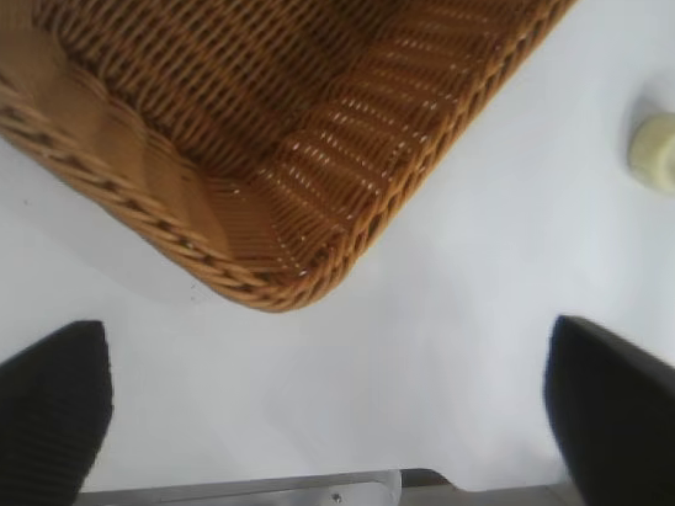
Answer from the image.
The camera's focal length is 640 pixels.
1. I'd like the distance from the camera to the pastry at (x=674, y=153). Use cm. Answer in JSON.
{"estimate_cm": 45.1}
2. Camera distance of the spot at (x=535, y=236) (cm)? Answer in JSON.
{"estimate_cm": 45.2}
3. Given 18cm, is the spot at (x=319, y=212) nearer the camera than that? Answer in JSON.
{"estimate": false}
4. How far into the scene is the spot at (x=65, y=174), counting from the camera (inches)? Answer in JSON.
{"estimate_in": 8.4}
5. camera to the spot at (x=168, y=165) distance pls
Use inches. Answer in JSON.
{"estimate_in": 11.2}
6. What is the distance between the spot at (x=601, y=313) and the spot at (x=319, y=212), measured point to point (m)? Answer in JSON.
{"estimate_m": 0.315}
